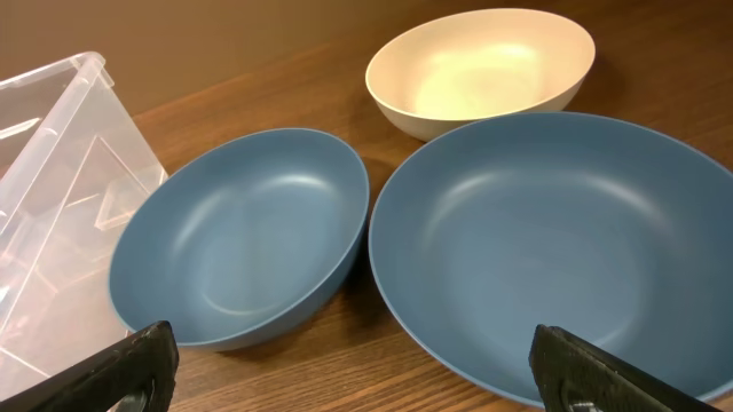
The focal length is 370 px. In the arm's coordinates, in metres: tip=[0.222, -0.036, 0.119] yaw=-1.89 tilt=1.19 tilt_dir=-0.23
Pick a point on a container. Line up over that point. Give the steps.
Container: pixel (83, 172)
Spot straight below the gripper: below the picture
Gap right in the picture ≈ -0.229 m
Gap up in the picture ≈ 0.167 m
Picture right, in the arm's axes = (cos(yaw), sin(yaw)) = (cos(-1.89), sin(-1.89)) = (-0.314, -0.949)
Picture up, in the arm's axes = (-sin(yaw), cos(yaw)) = (0.949, -0.314)
Move = gap right × picture right + gap up × picture up = -0.229 × (-0.314, -0.949) + 0.167 × (0.949, -0.314) = (0.230, 0.165) m
Target = tip + move = (0.222, -0.036) + (0.230, 0.165) = (0.452, 0.129) m
Distance to move = √(0.230² + 0.165²) = 0.283 m
Already lined up (within 0.02 m)? 0.283 ≥ 0.02, so no
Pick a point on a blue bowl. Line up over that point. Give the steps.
Blue bowl: pixel (235, 253)
Spot straight below the gripper: below the picture
Gap right in the picture ≈ -0.142 m
Gap up in the picture ≈ 0.142 m
Picture right, in the arm's axes = (cos(yaw), sin(yaw)) = (cos(-1.89), sin(-1.89)) = (-0.314, -0.949)
Picture up, in the arm's axes = (-sin(yaw), cos(yaw)) = (0.949, -0.314)
Move = gap right × picture right + gap up × picture up = -0.142 × (-0.314, -0.949) + 0.142 × (0.949, -0.314) = (0.179, 0.090) m
Target = tip + move = (0.222, -0.036) + (0.179, 0.090) = (0.401, 0.054) m
Distance to move = √(0.179² + 0.090²) = 0.200 m
Already lined up (within 0.02 m)? 0.200 ≥ 0.02, so no
